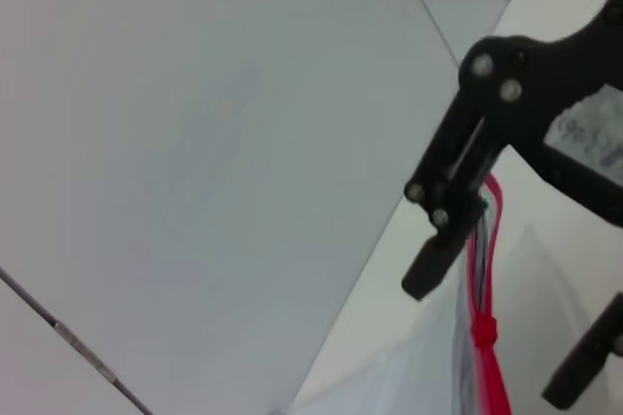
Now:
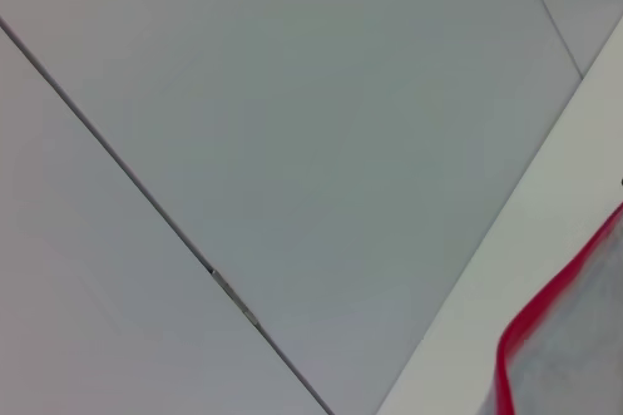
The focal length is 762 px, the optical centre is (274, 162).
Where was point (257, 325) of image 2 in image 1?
[115, 381]
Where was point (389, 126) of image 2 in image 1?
[262, 140]
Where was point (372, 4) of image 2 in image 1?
[238, 5]
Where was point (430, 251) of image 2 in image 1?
[314, 274]
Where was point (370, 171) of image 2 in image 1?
[243, 191]
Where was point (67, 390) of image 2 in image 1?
out of view
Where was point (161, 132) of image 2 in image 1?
out of view
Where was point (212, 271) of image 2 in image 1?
[55, 324]
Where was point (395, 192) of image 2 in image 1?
[273, 213]
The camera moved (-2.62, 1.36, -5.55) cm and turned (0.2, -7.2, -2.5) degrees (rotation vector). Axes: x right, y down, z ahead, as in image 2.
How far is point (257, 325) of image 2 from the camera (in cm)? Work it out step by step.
Match in image 1: (115, 381)
Lens distortion: small
With the camera's turn undone = (115, 381) rotated by (-0.2, 7.2, 2.5) degrees = (204, 375)
Disparity in x = 204 - 257 = -53 px
Pixels from centre = 204 - 274 = -70 px
Depth = (focal length * move right - pixels from centre * move ahead) / disparity = (762 * (-2.62) - (-70) * (-5.55)) / (-53) = (-1996.44 - 388.5) / (-53) = -2384.94 / (-53) = 45.0 cm
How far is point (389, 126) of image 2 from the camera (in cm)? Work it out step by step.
Match in image 1: (262, 140)
Lens distortion: small
With the camera's turn undone = (262, 140) rotated by (-0.2, 7.2, 2.5) degrees = (359, 144)
Disparity in x = 359 - 389 = -30 px
Pixels from centre = 359 - 274 = 85 px
Depth = (focal length * move right - pixels from centre * move ahead) / disparity = (762 * (-2.62) - 85 * (-5.55)) / (-30) = (-1996.44 - (-471.75)) / (-30) = -1524.69 / (-30) = 50.8 cm
